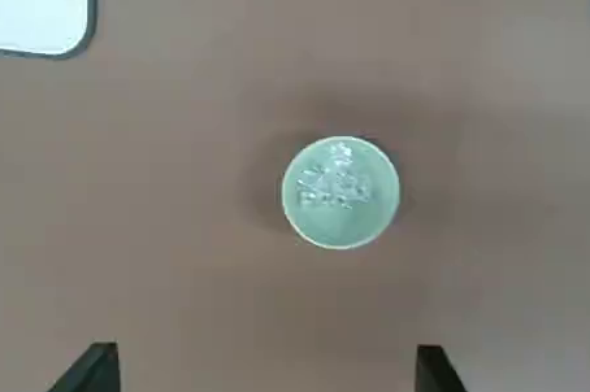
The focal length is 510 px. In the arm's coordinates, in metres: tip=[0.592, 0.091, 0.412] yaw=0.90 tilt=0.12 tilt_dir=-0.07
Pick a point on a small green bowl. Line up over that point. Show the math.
Small green bowl: pixel (330, 227)
Spot straight below the gripper: (270, 153)
Gap right in the picture: about 0.064 m
Gap up in the picture: about -0.082 m
Picture right, in the arm's axes = (cos(yaw), sin(yaw)) = (cos(0.90), sin(0.90)) = (0.622, 0.783)
Picture up, in the arm's axes = (-sin(yaw), cos(yaw)) = (-0.783, 0.622)
Move = gap right * picture right + gap up * picture up = 0.064 * (0.622, 0.783) + (-0.082) * (-0.783, 0.622) = (0.104, -0.001) m
Goal = tip + move = (0.592, 0.091) + (0.104, -0.001) = (0.696, 0.090) m
Distance to move = sqrt(0.104^2 + (-0.001)^2) = 0.104 m
Lined up before the move (within 0.02 m)? 0.104 >= 0.02, so no
